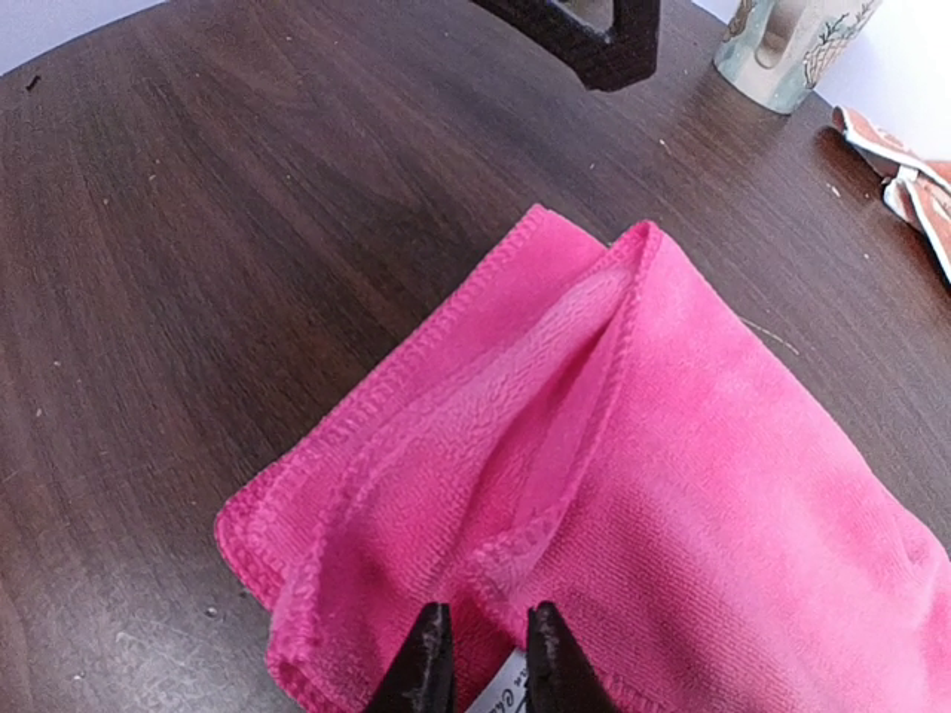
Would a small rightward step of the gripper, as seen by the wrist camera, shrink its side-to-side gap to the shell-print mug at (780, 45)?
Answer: yes
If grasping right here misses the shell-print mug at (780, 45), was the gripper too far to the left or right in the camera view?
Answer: left
